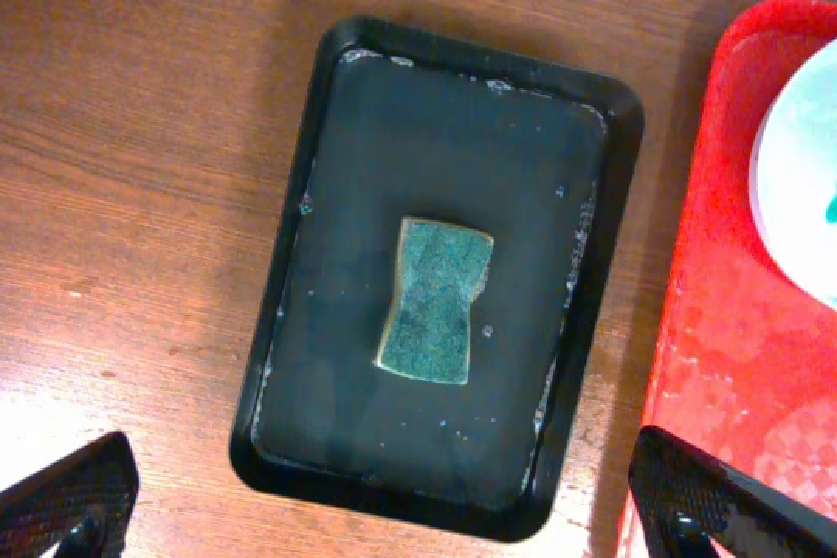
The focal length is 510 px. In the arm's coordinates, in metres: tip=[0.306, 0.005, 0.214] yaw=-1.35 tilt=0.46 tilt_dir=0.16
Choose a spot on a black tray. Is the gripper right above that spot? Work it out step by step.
Black tray: pixel (341, 312)
Spot straight below the gripper: (375, 333)
Error right in the image ≈ -0.021 m
Error up in the image ≈ 0.013 m
Image right, in the arm's axes = (cos(yaw), sin(yaw)) = (cos(-1.35), sin(-1.35)) = (0.219, -0.976)
Image up, in the arm's axes = (-sin(yaw), cos(yaw)) = (0.976, 0.219)
Move = error right · image right + error up · image up = -0.021 · (0.219, -0.976) + 0.013 · (0.976, 0.219) = (0.008, 0.023) m
Target = tip + move = (0.306, 0.005) + (0.008, 0.023) = (0.314, 0.028) m
Length of the move = √(0.008² + 0.023²) = 0.024 m
Lined up (within 0.02 m)? 0.024 ≥ 0.02, so no
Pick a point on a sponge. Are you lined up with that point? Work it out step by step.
Sponge: pixel (436, 299)
Spot straight below the gripper: (375, 333)
Error right in the image ≈ 0.037 m
Error up in the image ≈ 0.022 m
Image right, in the arm's axes = (cos(yaw), sin(yaw)) = (cos(-1.35), sin(-1.35)) = (0.219, -0.976)
Image up, in the arm's axes = (-sin(yaw), cos(yaw)) = (0.976, 0.219)
Move = error right · image right + error up · image up = 0.037 · (0.219, -0.976) + 0.022 · (0.976, 0.219) = (0.030, -0.031) m
Target = tip + move = (0.306, 0.005) + (0.030, -0.031) = (0.336, -0.026) m
Length of the move = √(0.030² + (-0.031)²) = 0.043 m
Lined up (within 0.02 m)? 0.043 ≥ 0.02, so no
